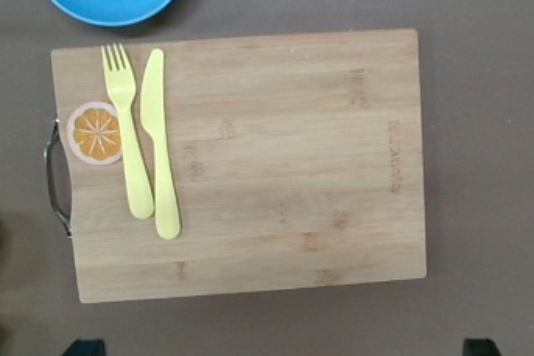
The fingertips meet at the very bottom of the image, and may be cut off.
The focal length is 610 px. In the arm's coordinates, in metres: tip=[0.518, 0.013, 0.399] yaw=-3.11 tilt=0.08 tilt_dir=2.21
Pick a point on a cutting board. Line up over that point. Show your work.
Cutting board: pixel (296, 132)
Spot straight below the gripper: (293, 127)
Error right in the picture ≈ 0.003 m
Error up in the picture ≈ -0.005 m
Picture right, in the arm's axes = (cos(yaw), sin(yaw)) = (cos(-3.11), sin(-3.11)) = (-1.000, -0.032)
Picture up, in the arm's axes = (-sin(yaw), cos(yaw)) = (0.032, -1.000)
Move = error right × picture right + error up × picture up = 0.003 × (-1.000, -0.032) + (-0.005) × (0.032, -1.000) = (-0.003, 0.005) m
Goal = tip + move = (0.518, 0.013) + (-0.003, 0.005) = (0.515, 0.018) m
Distance to move = √((-0.003)² + 0.005²) = 0.006 m
Lined up before moving (within 0.02 m)? 0.006 < 0.02, so yes
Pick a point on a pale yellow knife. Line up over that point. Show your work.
Pale yellow knife: pixel (151, 101)
Spot straight below the gripper: (293, 127)
Error right in the picture ≈ -0.126 m
Error up in the picture ≈ 0.027 m
Picture right, in the arm's axes = (cos(yaw), sin(yaw)) = (cos(-3.11), sin(-3.11)) = (-1.000, -0.032)
Picture up, in the arm's axes = (-sin(yaw), cos(yaw)) = (0.032, -1.000)
Move = error right × picture right + error up × picture up = -0.126 × (-1.000, -0.032) + 0.027 × (0.032, -1.000) = (0.127, -0.023) m
Goal = tip + move = (0.518, 0.013) + (0.127, -0.023) = (0.645, -0.010) m
Distance to move = √(0.127² + (-0.023)²) = 0.129 m
Lined up before moving (within 0.02 m)? 0.129 ≥ 0.02, so no
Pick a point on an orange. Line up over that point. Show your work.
Orange: pixel (92, 126)
Spot straight below the gripper: (293, 127)
Error right in the picture ≈ -0.179 m
Error up in the picture ≈ 0.007 m
Picture right, in the arm's axes = (cos(yaw), sin(yaw)) = (cos(-3.11), sin(-3.11)) = (-1.000, -0.032)
Picture up, in the arm's axes = (-sin(yaw), cos(yaw)) = (0.032, -1.000)
Move = error right × picture right + error up × picture up = -0.179 × (-1.000, -0.032) + 0.007 × (0.032, -1.000) = (0.179, -0.001) m
Goal = tip + move = (0.518, 0.013) + (0.179, -0.001) = (0.697, 0.012) m
Distance to move = √(0.179² + (-0.001)²) = 0.179 m
Lined up before moving (within 0.02 m)? 0.179 ≥ 0.02, so no
